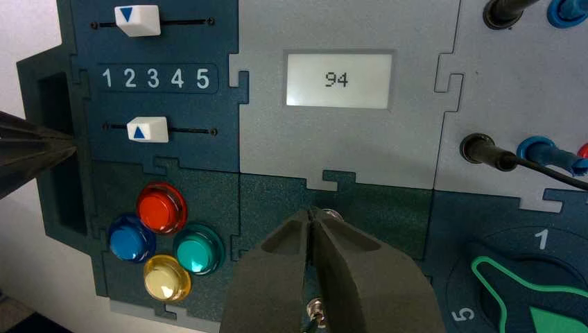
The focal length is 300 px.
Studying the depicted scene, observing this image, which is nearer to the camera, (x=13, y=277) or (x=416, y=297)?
(x=416, y=297)

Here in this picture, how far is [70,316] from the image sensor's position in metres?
0.333

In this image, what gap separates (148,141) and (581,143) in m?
0.195

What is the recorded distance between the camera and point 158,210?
162 millimetres

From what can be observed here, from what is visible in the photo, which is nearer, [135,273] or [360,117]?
[360,117]

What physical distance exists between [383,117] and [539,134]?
2.47 inches

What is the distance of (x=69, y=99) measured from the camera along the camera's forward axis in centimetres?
17.0

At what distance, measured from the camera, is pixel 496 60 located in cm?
11.9

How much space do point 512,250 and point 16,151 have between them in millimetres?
248

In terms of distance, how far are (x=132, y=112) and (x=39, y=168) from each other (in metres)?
0.062

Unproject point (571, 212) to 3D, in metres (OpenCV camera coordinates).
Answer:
(0.120, 0.019, 0.125)

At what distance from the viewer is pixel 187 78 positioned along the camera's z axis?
0.150 m

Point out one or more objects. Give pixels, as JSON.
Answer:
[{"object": "metal collar", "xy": [331, 214]}]

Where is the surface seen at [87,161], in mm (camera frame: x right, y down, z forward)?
(-124, -3, 177)

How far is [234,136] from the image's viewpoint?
0.152 meters

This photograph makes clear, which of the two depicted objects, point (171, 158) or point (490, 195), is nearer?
point (490, 195)

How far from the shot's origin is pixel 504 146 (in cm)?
12.5

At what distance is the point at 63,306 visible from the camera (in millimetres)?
332
